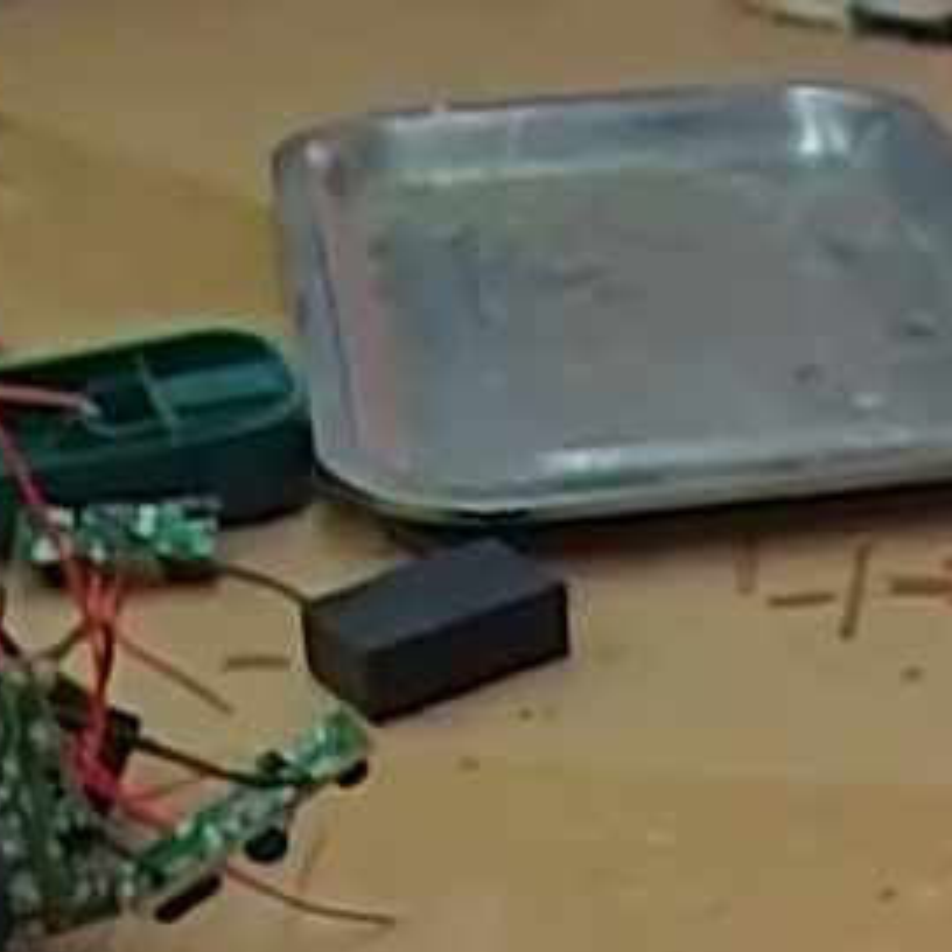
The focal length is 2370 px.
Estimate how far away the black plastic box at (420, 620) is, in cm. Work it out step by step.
Edges: (311, 674), (562, 580)
Actual size ≈ 5.5 cm
Apparent size = √((562 - 311)² + (674 - 580)²) = 268 px
Depth = focal length × actual size / apparent size = 2370 × 5.5 / 268 = 48.6 cm
